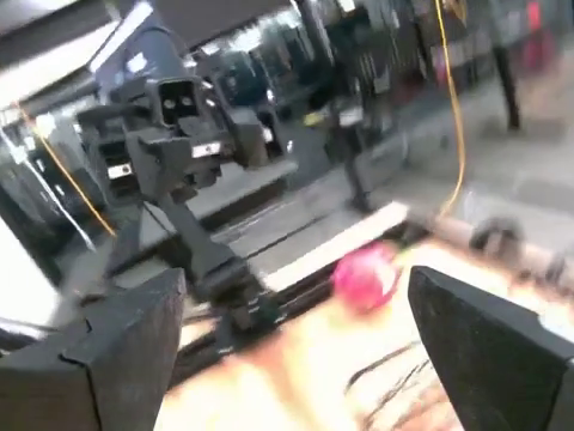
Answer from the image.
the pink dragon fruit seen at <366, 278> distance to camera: 56.7 centimeters
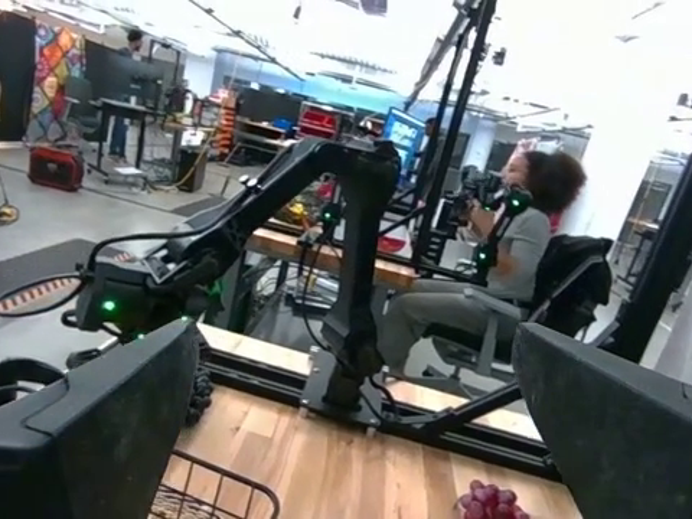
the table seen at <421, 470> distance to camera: 65.8 centimeters
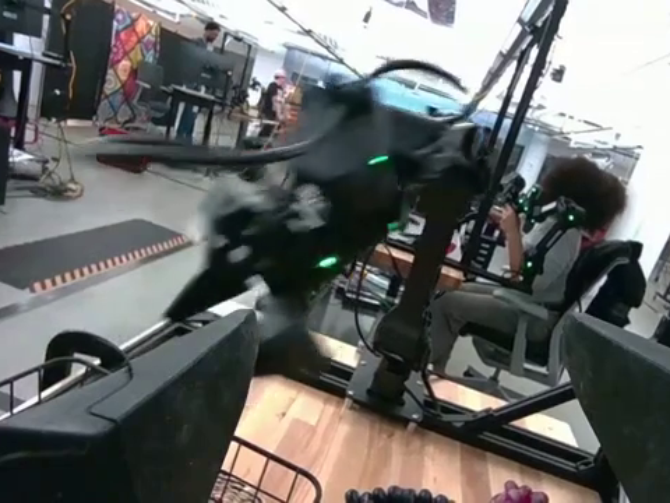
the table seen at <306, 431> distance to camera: 62.9 centimeters
